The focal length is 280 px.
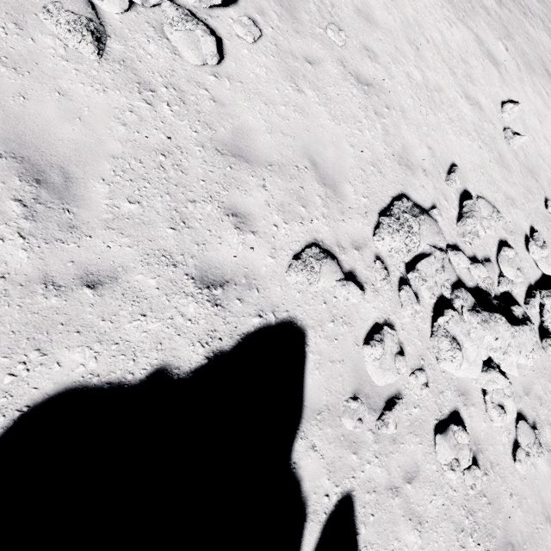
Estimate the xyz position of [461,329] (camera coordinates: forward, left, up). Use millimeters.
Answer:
(5719, -3869, -1117)

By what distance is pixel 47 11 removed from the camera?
3723mm

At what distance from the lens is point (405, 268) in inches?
227

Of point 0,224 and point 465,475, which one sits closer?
point 0,224

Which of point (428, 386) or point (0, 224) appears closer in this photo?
point (0, 224)

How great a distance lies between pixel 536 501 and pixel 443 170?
26.2 ft

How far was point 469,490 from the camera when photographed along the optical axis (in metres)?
5.21

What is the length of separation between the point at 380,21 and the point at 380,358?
8747 mm

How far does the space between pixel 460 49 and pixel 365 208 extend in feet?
26.2

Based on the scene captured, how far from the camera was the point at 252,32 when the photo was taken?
5.18 meters

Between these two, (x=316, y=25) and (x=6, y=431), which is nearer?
(x=6, y=431)

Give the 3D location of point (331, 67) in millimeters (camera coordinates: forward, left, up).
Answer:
(6164, -1262, 4652)

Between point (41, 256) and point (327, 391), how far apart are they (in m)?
4.24

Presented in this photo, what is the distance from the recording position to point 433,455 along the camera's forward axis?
509cm

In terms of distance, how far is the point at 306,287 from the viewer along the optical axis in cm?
457

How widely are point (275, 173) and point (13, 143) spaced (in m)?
3.49

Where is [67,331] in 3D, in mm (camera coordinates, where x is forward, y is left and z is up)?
(3104, 2342, -626)

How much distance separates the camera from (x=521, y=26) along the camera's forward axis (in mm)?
11484

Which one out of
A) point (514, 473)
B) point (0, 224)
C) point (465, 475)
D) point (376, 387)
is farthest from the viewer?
point (514, 473)

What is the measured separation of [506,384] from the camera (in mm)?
5707

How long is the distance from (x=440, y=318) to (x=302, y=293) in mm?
3159

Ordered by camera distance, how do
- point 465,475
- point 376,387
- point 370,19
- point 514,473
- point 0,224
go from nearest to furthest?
1. point 0,224
2. point 376,387
3. point 465,475
4. point 514,473
5. point 370,19

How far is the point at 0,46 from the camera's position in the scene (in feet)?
11.2
